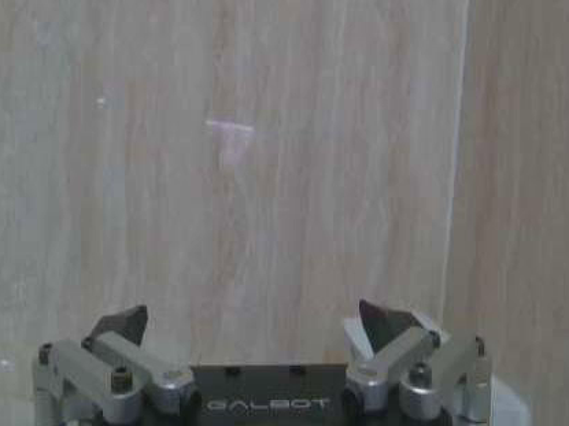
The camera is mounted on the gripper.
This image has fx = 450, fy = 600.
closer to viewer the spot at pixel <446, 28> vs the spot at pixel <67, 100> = spot at pixel <67, 100>
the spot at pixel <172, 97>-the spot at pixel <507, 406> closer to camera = spot at pixel <507, 406>
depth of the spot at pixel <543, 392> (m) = 0.466
